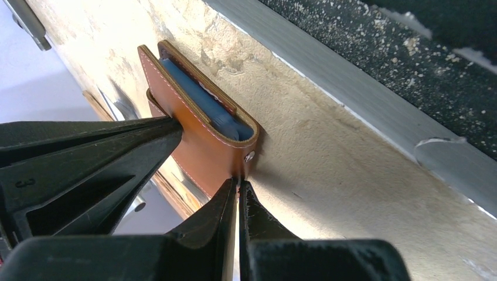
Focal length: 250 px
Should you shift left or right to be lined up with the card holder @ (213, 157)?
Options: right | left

left

